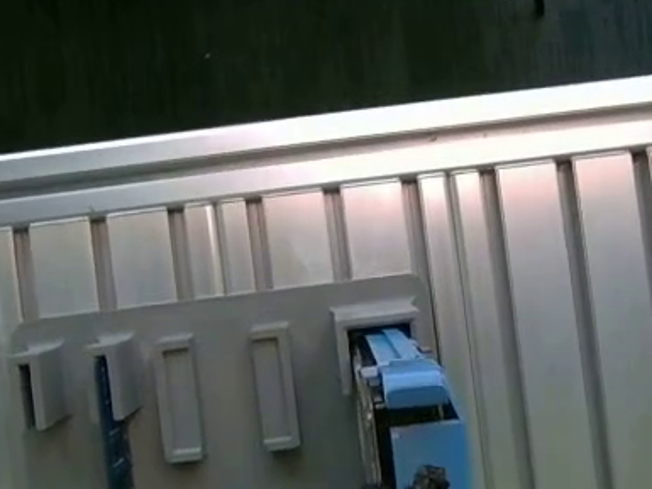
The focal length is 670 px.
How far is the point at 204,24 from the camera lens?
117.4 centimetres

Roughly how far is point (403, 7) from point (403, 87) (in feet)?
0.468

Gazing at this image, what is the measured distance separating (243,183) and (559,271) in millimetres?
167

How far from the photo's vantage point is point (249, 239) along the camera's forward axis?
341mm

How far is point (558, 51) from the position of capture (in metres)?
1.167

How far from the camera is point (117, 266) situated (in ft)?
1.123

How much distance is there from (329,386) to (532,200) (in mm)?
139

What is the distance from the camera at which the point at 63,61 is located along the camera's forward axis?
1179 millimetres

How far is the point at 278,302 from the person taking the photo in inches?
13.09

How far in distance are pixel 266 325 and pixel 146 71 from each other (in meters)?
0.957

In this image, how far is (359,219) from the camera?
1.114 feet

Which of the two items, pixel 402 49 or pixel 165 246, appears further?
pixel 402 49

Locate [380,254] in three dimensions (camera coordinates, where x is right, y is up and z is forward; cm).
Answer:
(2.8, -0.5, 33.9)

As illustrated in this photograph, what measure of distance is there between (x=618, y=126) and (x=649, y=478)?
181 millimetres

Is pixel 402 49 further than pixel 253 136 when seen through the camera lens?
Yes

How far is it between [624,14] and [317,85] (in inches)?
22.35

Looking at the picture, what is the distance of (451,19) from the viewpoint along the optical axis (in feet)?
3.829

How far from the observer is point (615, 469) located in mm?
335

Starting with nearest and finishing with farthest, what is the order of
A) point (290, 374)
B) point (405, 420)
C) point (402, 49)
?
1. point (405, 420)
2. point (290, 374)
3. point (402, 49)

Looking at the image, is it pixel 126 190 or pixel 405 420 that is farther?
pixel 126 190

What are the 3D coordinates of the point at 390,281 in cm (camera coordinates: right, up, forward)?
(3.2, -1.8, 33.2)

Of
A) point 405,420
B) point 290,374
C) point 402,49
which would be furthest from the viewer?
point 402,49

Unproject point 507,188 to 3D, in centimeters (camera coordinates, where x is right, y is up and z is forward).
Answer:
(9.3, 2.9, 33.8)
